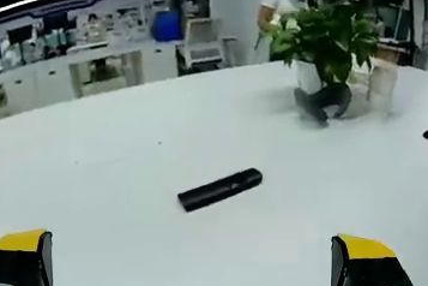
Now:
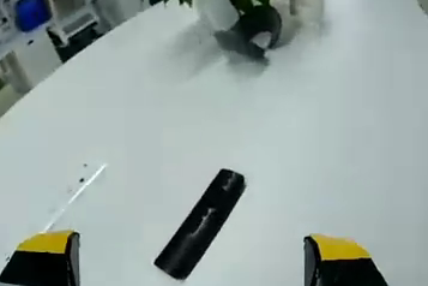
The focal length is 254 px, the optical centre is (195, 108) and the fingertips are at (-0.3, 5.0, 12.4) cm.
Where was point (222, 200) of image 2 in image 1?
[242, 182]
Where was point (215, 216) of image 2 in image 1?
[232, 188]
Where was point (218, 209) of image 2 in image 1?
[239, 186]
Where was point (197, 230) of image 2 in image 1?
[216, 192]
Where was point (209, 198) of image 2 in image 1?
[235, 178]
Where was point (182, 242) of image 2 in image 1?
[202, 194]
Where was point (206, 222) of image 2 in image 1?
[226, 190]
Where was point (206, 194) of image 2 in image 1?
[234, 175]
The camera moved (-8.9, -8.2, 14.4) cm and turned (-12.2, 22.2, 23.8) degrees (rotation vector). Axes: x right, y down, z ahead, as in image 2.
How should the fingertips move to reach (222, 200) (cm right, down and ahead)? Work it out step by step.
Match in image 1: (242, 182)
Lens distortion: small
Corrected for the turn = (242, 182) rotated by (12.2, -22.2, -23.8) degrees = (159, 122)
Disparity in y = 122 - 200 = -78 px
Pixels from centre = 122 - 108 = 14 px
Depth = (focal length × move down - pixels from centre × move ahead) / disparity = (254 × (-8.2) - 14 × 14.4) / (-78) = (-2082.8 - 201.6) / (-78) = -2284.4 / (-78) = 29.3 cm
Right of the camera ≈ 3.3 cm
Down from the camera ≈ 11.0 cm
From the fingertips = (right, down, depth) - fingertips = (3.3, 11.0, 29.3) - (-0.3, 5.0, 12.4) = (3.6, 6.0, 16.9) cm
Would the fingertips close on that exact spot? no
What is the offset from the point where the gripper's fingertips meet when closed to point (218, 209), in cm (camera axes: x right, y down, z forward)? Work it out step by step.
Match in image 1: (239, 186)
Lens distortion: small
Corrected for the turn = (239, 186) rotated by (12.2, -22.2, -23.8) degrees = (158, 127)
Disparity in y = 127 - 209 = -82 px
Pixels from centre = 127 - 108 = 19 px
Depth = (focal length × move down - pixels from centre × move ahead) / disparity = (254 × (-8.2) - 19 × 14.4) / (-82) = (-2082.8 - 273.6) / (-82) = -2356.4 / (-82) = 28.7 cm
Right of the camera ≈ 2.8 cm
Down from the camera ≈ 12.1 cm
From the fingertips = (right, down, depth) - fingertips = (2.8, 12.1, 28.7) - (-0.3, 5.0, 12.4) = (3.1, 7.1, 16.3) cm
Would the fingertips close on that exact spot? no
